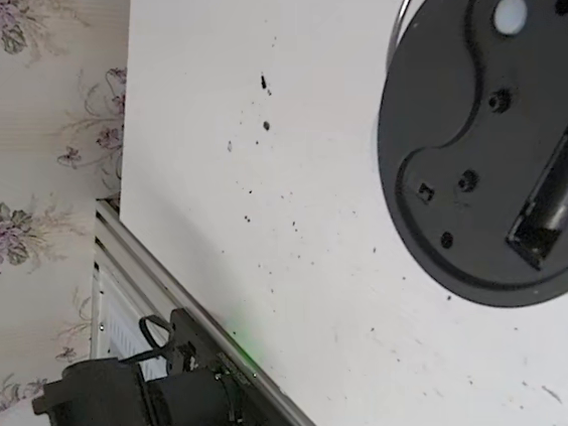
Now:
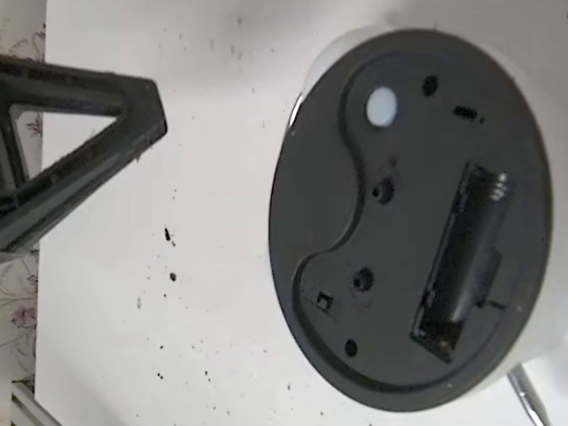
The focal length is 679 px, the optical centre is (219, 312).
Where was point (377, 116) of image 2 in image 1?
[504, 24]
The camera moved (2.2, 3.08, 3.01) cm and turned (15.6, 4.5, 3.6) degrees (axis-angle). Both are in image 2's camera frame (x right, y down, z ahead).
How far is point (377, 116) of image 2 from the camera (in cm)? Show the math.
Same point in image 1: (504, 24)
Lens distortion: small, but non-square pixels can throw off triangulation
Estimated depth ≈ 22.8 cm
